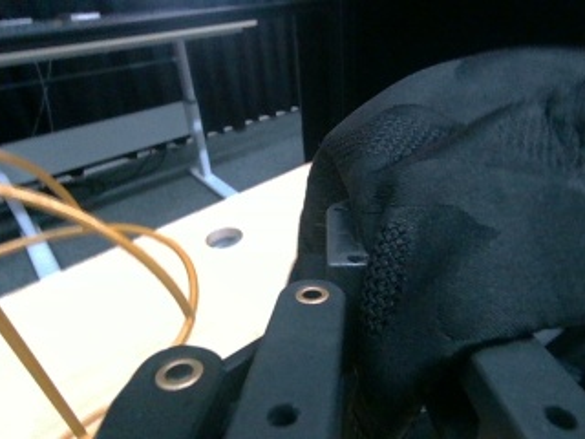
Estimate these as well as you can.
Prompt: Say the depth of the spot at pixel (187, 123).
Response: Close to 1.884 meters.

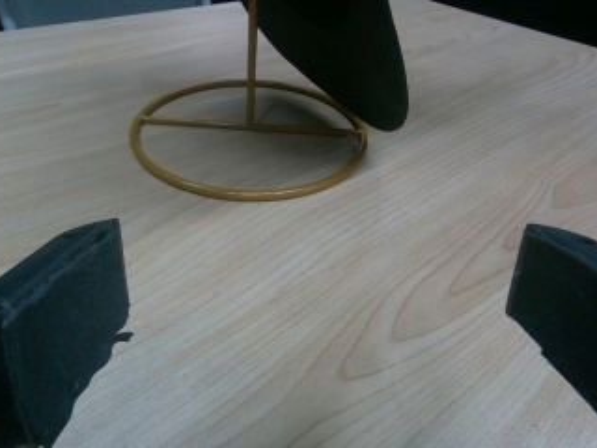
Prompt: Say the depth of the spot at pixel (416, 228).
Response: Close to 0.217 meters.

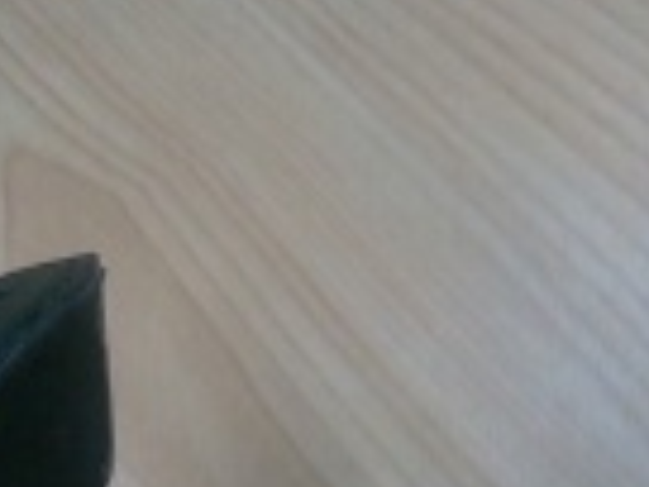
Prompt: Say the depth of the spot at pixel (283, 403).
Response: Close to 0.150 meters.

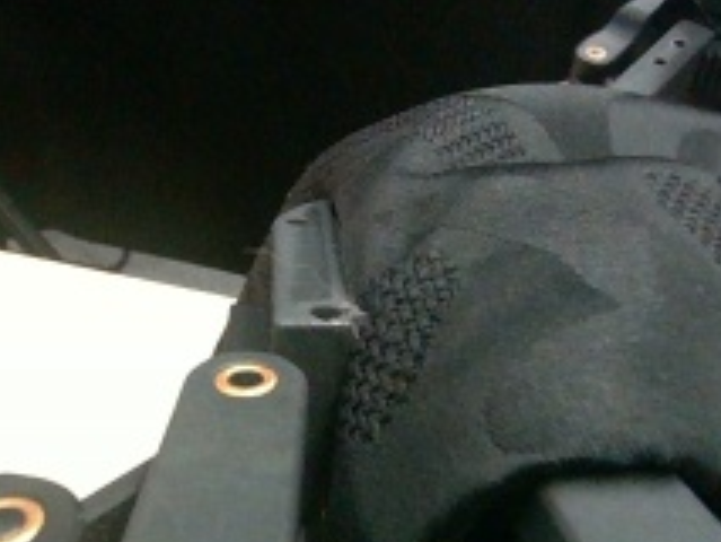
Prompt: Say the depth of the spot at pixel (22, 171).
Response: Close to 1.514 meters.

